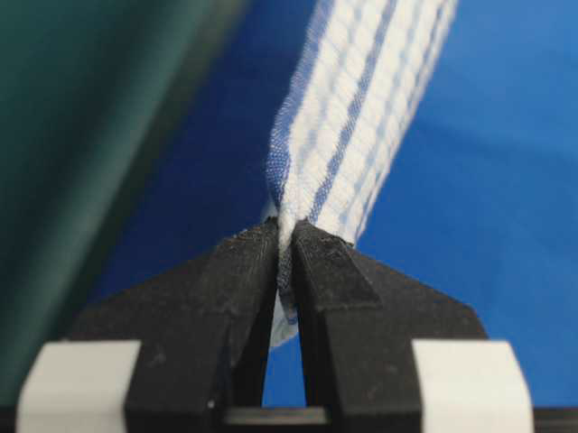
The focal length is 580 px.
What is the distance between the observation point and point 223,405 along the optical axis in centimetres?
8.5

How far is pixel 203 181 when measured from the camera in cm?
41.9

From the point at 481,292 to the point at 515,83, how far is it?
0.547 ft

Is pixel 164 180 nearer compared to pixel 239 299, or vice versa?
pixel 239 299

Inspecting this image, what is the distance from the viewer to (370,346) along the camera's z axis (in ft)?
0.285

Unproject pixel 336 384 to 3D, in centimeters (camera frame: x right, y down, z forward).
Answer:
(0.8, 2.4, 8.0)

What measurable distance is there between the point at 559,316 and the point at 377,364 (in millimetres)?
290

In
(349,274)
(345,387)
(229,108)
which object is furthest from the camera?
(229,108)

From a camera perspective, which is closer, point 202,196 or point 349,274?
point 349,274

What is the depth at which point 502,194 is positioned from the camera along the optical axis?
0.373 m

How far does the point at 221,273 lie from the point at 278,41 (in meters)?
0.405

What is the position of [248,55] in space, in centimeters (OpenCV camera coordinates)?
(-2.5, -13.2, 48.2)

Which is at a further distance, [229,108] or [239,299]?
[229,108]

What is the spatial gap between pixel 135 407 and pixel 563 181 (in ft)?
1.188

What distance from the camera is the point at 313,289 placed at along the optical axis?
0.342ft

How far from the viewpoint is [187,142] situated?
17.48 inches

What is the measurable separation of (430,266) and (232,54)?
25.1cm

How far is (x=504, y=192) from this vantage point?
0.373 metres

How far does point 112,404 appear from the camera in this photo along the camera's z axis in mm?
71

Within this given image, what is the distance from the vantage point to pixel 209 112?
45.6 cm

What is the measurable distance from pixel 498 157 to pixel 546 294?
0.329 ft

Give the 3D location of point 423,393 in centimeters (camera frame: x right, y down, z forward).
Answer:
(1.8, 2.3, 7.3)

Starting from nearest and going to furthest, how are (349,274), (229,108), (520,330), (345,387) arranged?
(345,387), (349,274), (520,330), (229,108)
